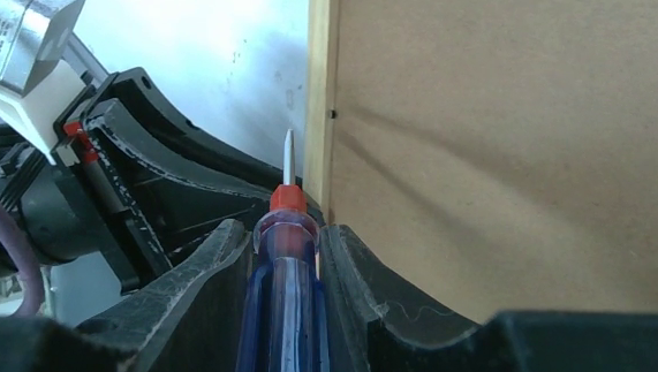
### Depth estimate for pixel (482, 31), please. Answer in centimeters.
19.2 centimeters

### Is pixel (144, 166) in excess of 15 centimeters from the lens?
yes

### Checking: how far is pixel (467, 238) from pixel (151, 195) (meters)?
0.143 meters

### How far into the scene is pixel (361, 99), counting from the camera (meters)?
0.247 meters

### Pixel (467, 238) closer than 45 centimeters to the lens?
yes

